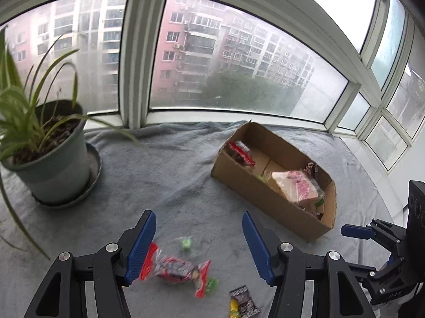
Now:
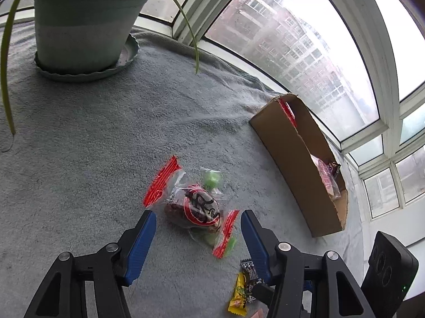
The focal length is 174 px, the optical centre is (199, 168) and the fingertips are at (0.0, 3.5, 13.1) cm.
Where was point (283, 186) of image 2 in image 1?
[258, 216]
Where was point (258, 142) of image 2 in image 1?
[224, 190]
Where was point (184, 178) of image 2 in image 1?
[162, 253]
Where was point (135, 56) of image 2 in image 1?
[101, 163]
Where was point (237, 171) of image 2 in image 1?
[208, 226]
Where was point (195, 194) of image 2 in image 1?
[170, 264]
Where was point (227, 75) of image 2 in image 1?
[180, 138]
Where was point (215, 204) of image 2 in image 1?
[187, 265]
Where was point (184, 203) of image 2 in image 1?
[164, 272]
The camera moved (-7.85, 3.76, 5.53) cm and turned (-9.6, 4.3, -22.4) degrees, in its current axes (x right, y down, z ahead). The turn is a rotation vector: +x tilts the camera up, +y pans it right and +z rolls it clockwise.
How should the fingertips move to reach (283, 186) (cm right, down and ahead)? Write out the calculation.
Same point in image 1: (258, 216)
Lens distortion: too large to triangulate
Estimated depth: about 24.8 cm
Right of the camera: about 13.1 cm
Down from the camera: about 2.9 cm
From the fingertips = (right, down, depth) - fingertips = (13.1, 2.9, 24.8) - (0.0, 3.5, 13.1) = (13.1, -0.6, 11.7) cm
Between the fingers? no
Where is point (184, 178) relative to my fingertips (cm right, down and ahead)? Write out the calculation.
Same point in image 1: (162, 253)
Lens distortion: too large to triangulate
Estimated depth: about 15.0 cm
Right of the camera = (x - centre x) * depth / focal length = (184 - 199) * 15.0 / 174 = -1.3 cm
Down from the camera = (y - centre y) * depth / focal length = (178 - 168) * 15.0 / 174 = 0.9 cm
From the fingertips = (right, down, depth) - fingertips = (-1.3, 0.9, 15.0) - (0.0, 3.5, 13.1) = (-1.3, -2.6, 1.9) cm
Between the fingers? no
